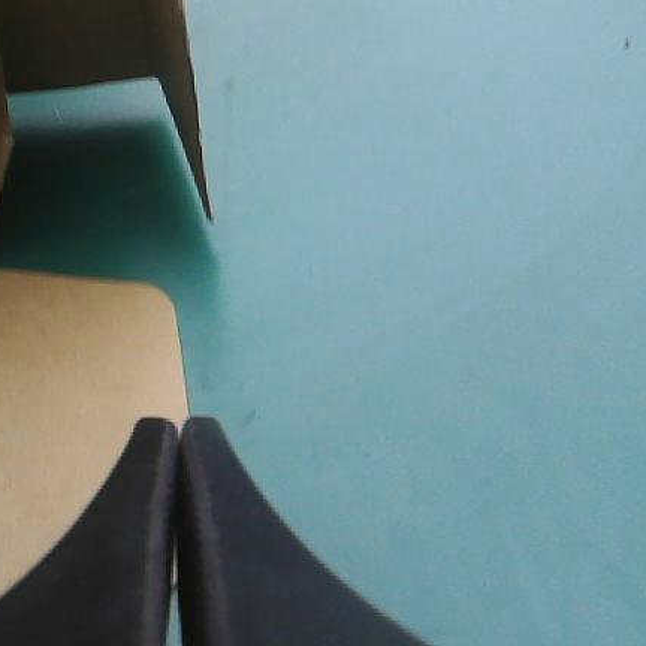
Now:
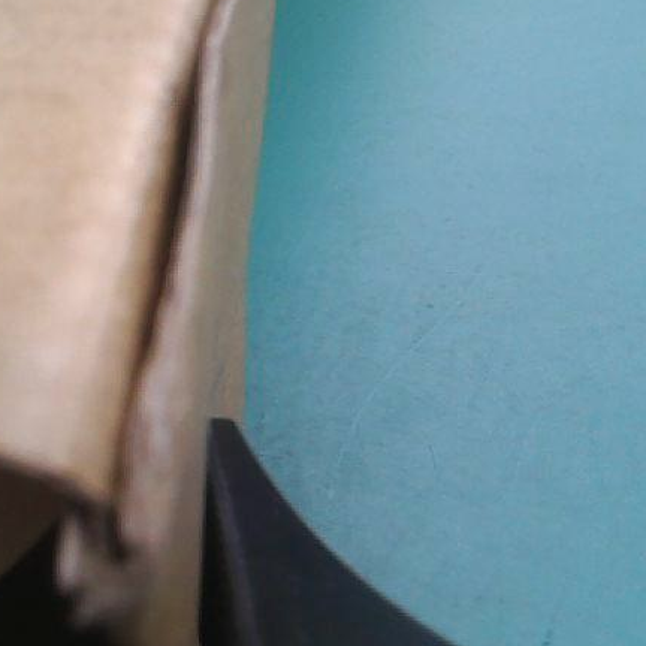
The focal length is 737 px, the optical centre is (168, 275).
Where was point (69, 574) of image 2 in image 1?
on the gripper
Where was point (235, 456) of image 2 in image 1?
on the gripper
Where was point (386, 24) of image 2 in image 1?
out of view
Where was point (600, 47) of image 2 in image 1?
out of view
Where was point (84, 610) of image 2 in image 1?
on the gripper
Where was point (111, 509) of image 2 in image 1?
on the gripper
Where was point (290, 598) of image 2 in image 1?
on the gripper
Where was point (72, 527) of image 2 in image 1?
on the gripper
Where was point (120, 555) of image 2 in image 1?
on the gripper
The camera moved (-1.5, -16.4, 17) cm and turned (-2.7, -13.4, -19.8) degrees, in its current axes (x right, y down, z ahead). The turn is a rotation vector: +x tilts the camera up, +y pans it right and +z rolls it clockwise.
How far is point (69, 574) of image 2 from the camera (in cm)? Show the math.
In image 1: it moves with the camera, so can't triangulate
Depth by eye ≈ 7.5 cm
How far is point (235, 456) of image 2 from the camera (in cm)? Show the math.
In image 1: it moves with the camera, so can't triangulate
Depth by eye ≈ 10.3 cm
